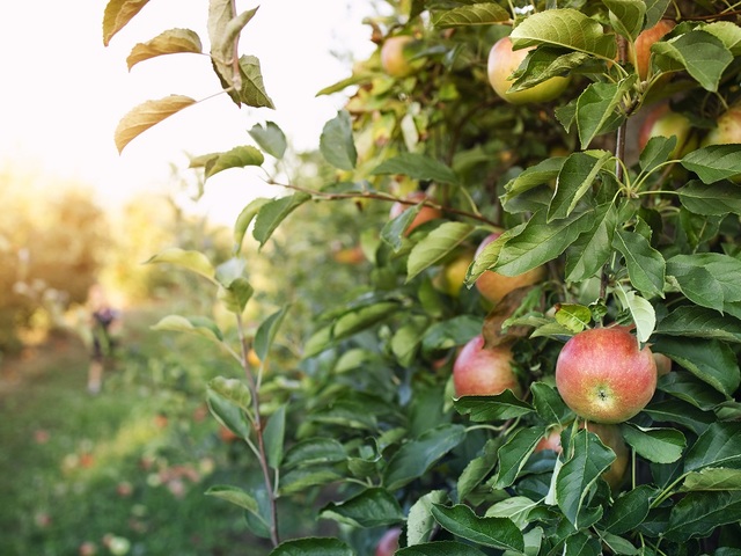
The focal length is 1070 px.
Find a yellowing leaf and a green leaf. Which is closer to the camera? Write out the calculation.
Yellowing leaf: at (148, 117), depth ≈ 91.2 cm
Green leaf: at (565, 33), depth ≈ 78.5 cm
Comparison: 78.5 < 91.2
Closer to the camera: green leaf
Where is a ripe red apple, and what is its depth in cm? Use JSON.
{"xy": [606, 374], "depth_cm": 81.0}
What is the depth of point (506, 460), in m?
0.837
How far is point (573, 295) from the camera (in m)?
0.965
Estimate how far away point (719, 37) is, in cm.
77.3
